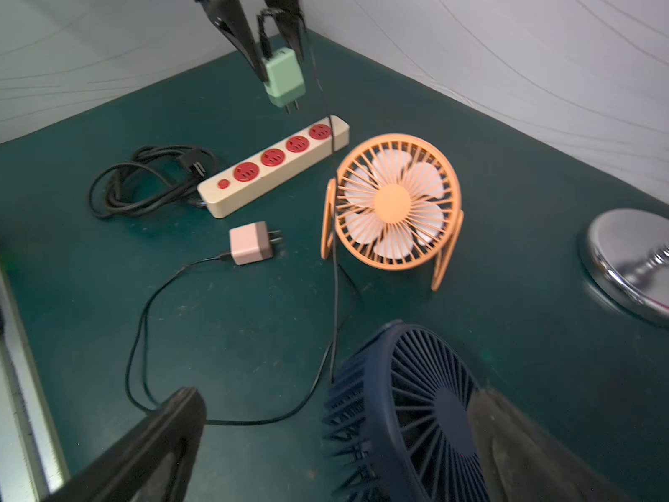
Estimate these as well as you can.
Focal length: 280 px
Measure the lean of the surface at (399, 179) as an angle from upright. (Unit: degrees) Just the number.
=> 56
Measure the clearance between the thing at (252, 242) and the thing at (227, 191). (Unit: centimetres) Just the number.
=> 4.0
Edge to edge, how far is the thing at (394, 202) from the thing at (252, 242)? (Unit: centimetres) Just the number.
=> 6.6
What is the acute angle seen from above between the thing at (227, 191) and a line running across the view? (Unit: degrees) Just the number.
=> 41
